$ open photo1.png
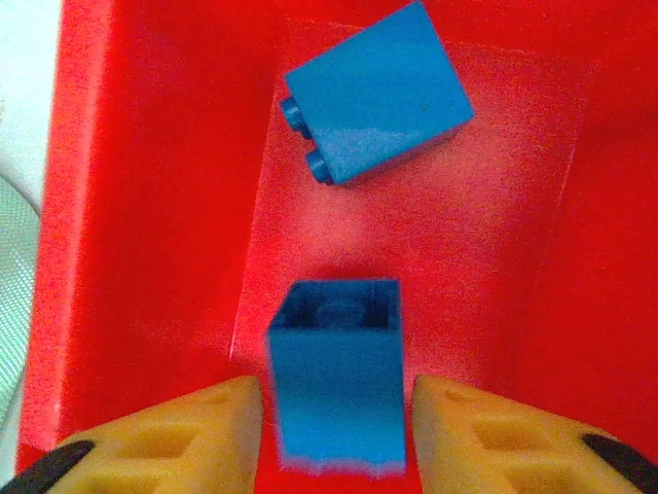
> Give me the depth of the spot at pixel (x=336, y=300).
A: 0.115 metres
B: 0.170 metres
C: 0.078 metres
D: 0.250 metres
A: 0.115 metres
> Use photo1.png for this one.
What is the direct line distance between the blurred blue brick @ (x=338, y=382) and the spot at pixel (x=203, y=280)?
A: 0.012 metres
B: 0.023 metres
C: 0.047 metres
C: 0.047 metres
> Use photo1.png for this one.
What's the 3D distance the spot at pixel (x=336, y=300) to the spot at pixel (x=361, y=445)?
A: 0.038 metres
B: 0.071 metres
A: 0.038 metres
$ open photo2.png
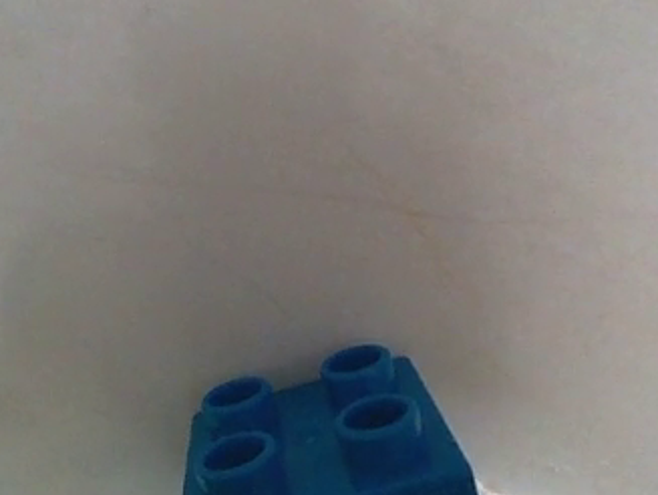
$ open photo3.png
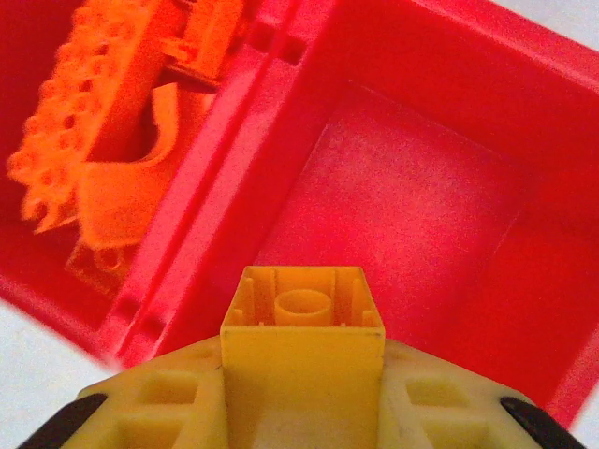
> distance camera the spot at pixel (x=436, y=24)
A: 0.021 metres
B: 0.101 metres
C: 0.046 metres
B: 0.101 metres
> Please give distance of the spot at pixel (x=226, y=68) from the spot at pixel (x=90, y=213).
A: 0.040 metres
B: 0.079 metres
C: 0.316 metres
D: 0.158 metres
B: 0.079 metres
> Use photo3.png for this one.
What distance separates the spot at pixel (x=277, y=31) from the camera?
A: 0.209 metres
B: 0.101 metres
B: 0.101 metres
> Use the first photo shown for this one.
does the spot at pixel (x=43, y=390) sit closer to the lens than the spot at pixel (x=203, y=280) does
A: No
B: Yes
B: Yes
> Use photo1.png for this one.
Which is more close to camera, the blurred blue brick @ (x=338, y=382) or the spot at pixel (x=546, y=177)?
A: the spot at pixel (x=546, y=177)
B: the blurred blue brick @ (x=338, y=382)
B: the blurred blue brick @ (x=338, y=382)
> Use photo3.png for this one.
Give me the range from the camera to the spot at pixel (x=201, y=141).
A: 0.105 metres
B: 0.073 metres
A: 0.105 metres
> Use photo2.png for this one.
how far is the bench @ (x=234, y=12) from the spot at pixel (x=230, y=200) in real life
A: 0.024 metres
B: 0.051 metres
A: 0.024 metres
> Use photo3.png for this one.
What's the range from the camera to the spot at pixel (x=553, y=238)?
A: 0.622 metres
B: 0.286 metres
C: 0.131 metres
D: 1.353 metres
C: 0.131 metres
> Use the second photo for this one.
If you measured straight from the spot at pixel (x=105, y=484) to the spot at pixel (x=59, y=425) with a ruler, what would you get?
0.011 metres
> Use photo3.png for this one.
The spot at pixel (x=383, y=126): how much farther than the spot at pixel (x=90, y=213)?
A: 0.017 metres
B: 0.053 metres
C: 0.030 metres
C: 0.030 metres
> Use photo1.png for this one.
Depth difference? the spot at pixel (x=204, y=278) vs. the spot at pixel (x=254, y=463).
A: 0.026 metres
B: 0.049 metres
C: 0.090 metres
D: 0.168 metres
A: 0.026 metres
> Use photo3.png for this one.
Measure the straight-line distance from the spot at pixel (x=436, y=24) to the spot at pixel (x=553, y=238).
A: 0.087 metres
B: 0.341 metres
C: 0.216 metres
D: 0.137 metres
A: 0.087 metres
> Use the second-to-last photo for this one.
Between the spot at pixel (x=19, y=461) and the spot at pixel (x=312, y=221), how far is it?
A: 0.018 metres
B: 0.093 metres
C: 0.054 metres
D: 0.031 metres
C: 0.054 metres
